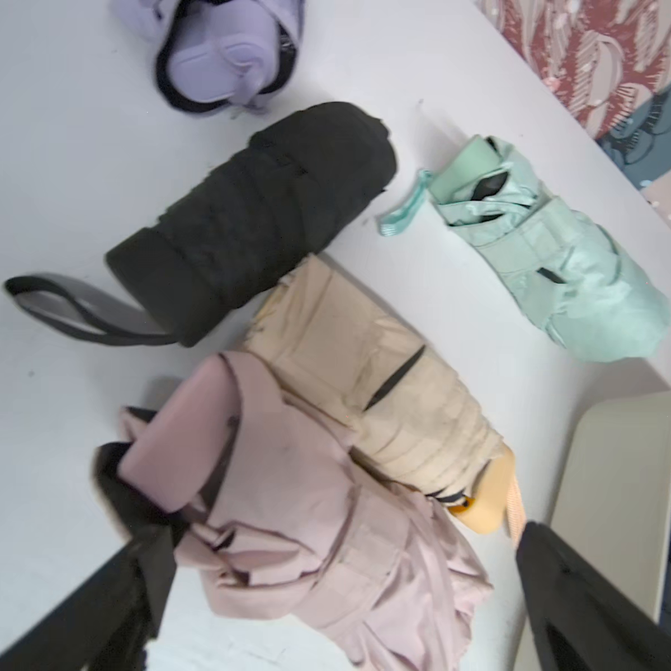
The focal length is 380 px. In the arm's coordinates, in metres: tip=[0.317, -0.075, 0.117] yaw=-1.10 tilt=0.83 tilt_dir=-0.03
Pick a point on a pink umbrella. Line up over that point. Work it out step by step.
Pink umbrella: pixel (280, 512)
Where the gripper would land: (286, 505)
Gap right in the picture ≈ -0.002 m
Gap up in the picture ≈ -0.002 m
Picture right, in the arm's axes = (cos(yaw), sin(yaw)) = (cos(-1.10), sin(-1.10)) = (0.454, -0.891)
Picture up, in the arm's axes = (-sin(yaw), cos(yaw)) = (0.891, 0.454)
Move = gap right × picture right + gap up × picture up = -0.002 × (0.454, -0.891) + (-0.002) × (0.891, 0.454) = (-0.003, 0.001) m
New position = tip + move = (0.317, -0.075) + (-0.003, 0.001) = (0.314, -0.074) m
Length of the move = √((-0.003)² + 0.001²) = 0.003 m
Lined up before moving (within 0.02 m)? 0.003 < 0.02, so yes
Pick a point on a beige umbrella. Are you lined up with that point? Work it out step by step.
Beige umbrella: pixel (373, 378)
Where the gripper would land: (286, 505)
Gap right in the picture ≈ 0.047 m
Gap up in the picture ≈ 0.047 m
Picture right, in the arm's axes = (cos(yaw), sin(yaw)) = (cos(-1.10), sin(-1.10)) = (0.454, -0.891)
Picture up, in the arm's axes = (-sin(yaw), cos(yaw)) = (0.891, 0.454)
Move = gap right × picture right + gap up × picture up = 0.047 × (0.454, -0.891) + 0.047 × (0.891, 0.454) = (0.063, -0.021) m
New position = tip + move = (0.317, -0.075) + (0.063, -0.021) = (0.380, -0.096) m
Length of the move = √(0.063² + (-0.021)²) = 0.066 m
Lined up (within 0.02 m)? 0.066 ≥ 0.02, so no
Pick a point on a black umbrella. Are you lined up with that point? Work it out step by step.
Black umbrella: pixel (251, 220)
Where the gripper would land: (286, 505)
Gap right in the picture ≈ -0.012 m
Gap up in the picture ≈ 0.115 m
Picture right, in the arm's axes = (cos(yaw), sin(yaw)) = (cos(-1.10), sin(-1.10)) = (0.454, -0.891)
Picture up, in the arm's axes = (-sin(yaw), cos(yaw)) = (0.891, 0.454)
Move = gap right × picture right + gap up × picture up = -0.012 × (0.454, -0.891) + 0.115 × (0.891, 0.454) = (0.097, 0.063) m
New position = tip + move = (0.317, -0.075) + (0.097, 0.063) = (0.414, -0.012) m
Length of the move = √(0.097² + 0.063²) = 0.116 m
Lined up (within 0.02 m)? 0.116 ≥ 0.02, so no
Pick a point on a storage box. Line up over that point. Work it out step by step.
Storage box: pixel (629, 464)
Where the gripper would land: (286, 505)
Gap right in the picture ≈ 0.222 m
Gap up in the picture ≈ 0.002 m
Picture right, in the arm's axes = (cos(yaw), sin(yaw)) = (cos(-1.10), sin(-1.10)) = (0.454, -0.891)
Picture up, in the arm's axes = (-sin(yaw), cos(yaw)) = (0.891, 0.454)
Move = gap right × picture right + gap up × picture up = 0.222 × (0.454, -0.891) + 0.002 × (0.891, 0.454) = (0.103, -0.197) m
New position = tip + move = (0.317, -0.075) + (0.103, -0.197) = (0.420, -0.272) m
Length of the move = √(0.103² + (-0.197)²) = 0.222 m
Lined up before moving (within 0.02 m)? 0.222 ≥ 0.02, so no
